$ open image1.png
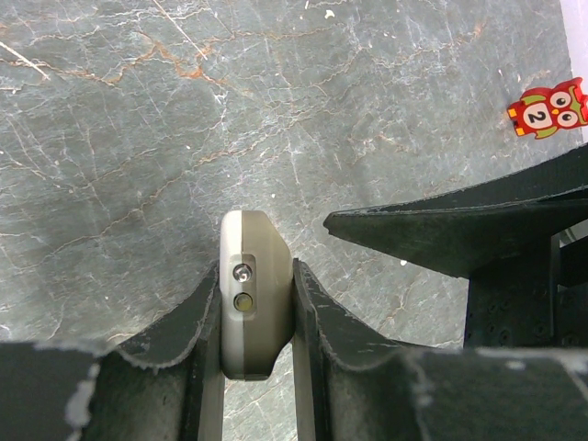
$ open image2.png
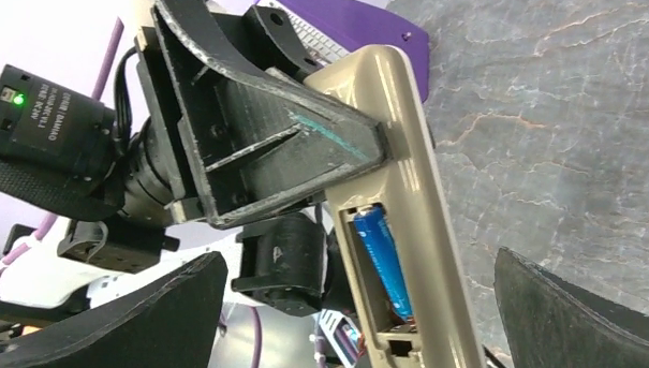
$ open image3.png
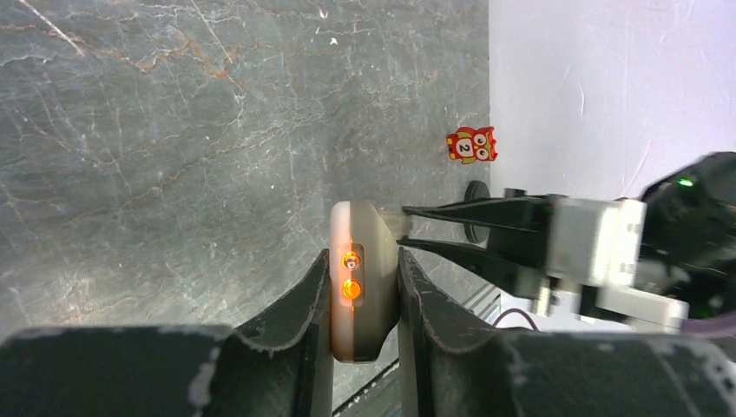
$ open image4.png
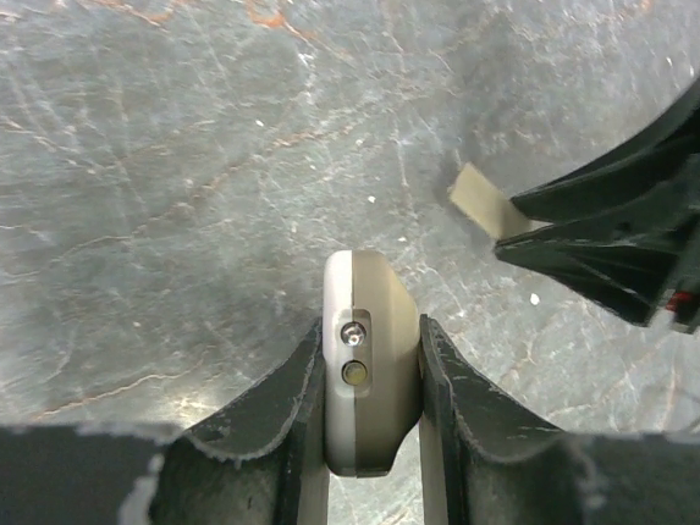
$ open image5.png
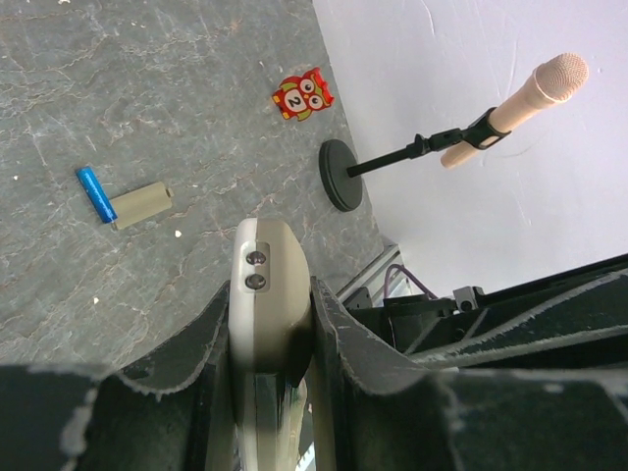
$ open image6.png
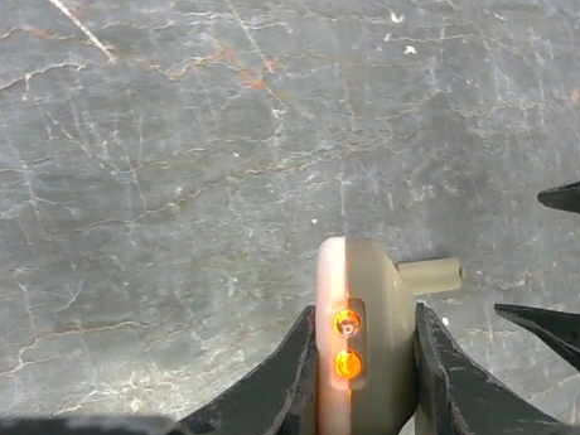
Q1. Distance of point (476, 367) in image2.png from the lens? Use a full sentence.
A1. Along the camera's viewing axis, point (476, 367) in image2.png is 158 millimetres out.

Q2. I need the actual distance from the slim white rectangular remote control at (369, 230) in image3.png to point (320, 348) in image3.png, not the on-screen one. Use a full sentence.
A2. The Euclidean distance from the slim white rectangular remote control at (369, 230) in image3.png to point (320, 348) in image3.png measures 38 millimetres.

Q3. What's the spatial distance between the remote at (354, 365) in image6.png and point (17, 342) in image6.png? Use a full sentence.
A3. The segment joining the remote at (354, 365) in image6.png and point (17, 342) in image6.png has a length of 201 millimetres.

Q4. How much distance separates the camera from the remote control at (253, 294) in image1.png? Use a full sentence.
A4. The scene depth at the remote control at (253, 294) in image1.png is 107 millimetres.

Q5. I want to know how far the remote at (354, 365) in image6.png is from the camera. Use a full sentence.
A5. From the lens, the remote at (354, 365) in image6.png is about 106 millimetres away.

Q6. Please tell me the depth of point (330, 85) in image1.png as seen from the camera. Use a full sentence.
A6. Relative to the camera, point (330, 85) in image1.png sits at a depth of 296 millimetres.

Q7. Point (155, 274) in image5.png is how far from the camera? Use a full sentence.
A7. The scene depth at point (155, 274) in image5.png is 337 millimetres.

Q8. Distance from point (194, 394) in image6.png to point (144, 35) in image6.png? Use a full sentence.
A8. The Euclidean distance from point (144, 35) in image6.png to point (194, 394) in image6.png measures 187 millimetres.

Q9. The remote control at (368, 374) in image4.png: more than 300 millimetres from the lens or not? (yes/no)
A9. no

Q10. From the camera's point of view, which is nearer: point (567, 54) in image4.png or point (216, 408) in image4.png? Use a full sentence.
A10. The nearer to the camera, of point (567, 54) in image4.png and point (216, 408) in image4.png, is point (216, 408) in image4.png.

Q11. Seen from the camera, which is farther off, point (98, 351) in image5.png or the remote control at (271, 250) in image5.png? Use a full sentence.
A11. Between point (98, 351) in image5.png and the remote control at (271, 250) in image5.png, the greater distance from the camera belongs to point (98, 351) in image5.png.

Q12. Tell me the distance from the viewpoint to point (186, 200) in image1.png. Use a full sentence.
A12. Measured from the camera, point (186, 200) in image1.png is 217 millimetres away.

